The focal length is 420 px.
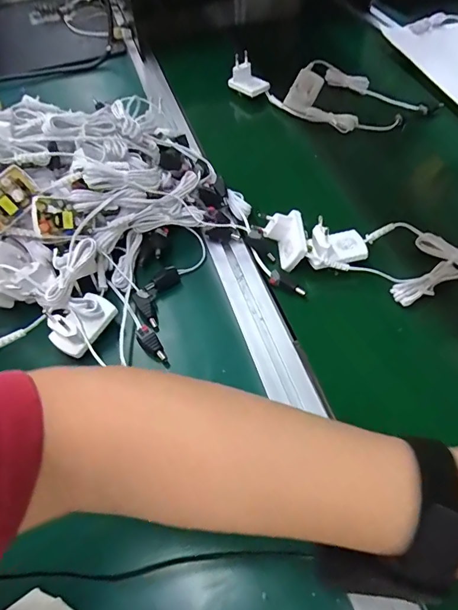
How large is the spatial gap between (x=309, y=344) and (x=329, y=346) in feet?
0.074

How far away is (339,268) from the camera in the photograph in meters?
0.421

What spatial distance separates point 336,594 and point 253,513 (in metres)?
0.117

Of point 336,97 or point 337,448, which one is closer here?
point 337,448

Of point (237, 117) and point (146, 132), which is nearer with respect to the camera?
point (146, 132)

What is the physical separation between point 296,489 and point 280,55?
1106mm

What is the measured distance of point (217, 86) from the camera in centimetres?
100.5

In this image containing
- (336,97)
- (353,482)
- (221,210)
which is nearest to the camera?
(353,482)

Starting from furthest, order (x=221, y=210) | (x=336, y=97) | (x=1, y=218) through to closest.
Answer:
(x=336, y=97) → (x=221, y=210) → (x=1, y=218)

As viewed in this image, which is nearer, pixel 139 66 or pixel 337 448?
pixel 337 448

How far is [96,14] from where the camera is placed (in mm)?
861

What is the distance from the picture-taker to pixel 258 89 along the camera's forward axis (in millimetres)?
636

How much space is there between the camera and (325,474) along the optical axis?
0.210 meters

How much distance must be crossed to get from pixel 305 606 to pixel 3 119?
490 millimetres

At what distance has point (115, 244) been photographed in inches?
17.50

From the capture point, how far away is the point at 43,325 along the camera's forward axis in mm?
383

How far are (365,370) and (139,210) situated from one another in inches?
11.83

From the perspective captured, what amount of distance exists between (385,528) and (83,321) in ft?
0.959

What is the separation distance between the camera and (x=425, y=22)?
0.757m

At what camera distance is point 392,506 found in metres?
0.199

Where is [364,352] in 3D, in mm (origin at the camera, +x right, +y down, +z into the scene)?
(147, 52, 457)

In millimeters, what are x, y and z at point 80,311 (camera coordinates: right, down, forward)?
(-135, 6, 381)

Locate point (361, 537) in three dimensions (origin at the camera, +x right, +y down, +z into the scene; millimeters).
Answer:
(64, 112, 202)
